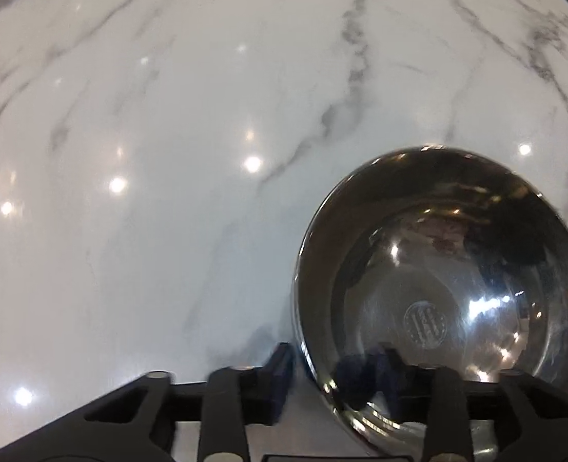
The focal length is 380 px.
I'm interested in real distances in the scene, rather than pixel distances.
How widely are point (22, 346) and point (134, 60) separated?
207 millimetres

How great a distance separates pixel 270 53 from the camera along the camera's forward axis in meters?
0.259

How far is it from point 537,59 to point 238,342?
1.223 feet

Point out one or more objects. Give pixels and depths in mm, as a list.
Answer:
- white marble table (175, 124): 228 mm

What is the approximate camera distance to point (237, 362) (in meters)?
0.173

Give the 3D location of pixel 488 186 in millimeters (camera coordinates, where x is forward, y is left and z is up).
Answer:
(138, -81, 19)

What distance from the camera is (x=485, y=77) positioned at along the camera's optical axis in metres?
0.268

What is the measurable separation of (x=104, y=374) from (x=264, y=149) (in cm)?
15.2

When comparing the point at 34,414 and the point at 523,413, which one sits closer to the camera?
the point at 523,413

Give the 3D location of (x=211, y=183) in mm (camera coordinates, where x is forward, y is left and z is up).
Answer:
(212, 41, 27)

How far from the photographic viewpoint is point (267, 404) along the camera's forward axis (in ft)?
0.297

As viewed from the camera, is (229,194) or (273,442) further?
(229,194)

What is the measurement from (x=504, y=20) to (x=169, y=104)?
13.72 inches

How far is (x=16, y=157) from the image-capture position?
0.216m

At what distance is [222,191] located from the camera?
0.689 ft

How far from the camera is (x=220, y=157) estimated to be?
0.717 ft

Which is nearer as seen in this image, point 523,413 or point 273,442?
point 523,413

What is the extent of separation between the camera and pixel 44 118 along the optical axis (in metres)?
0.230
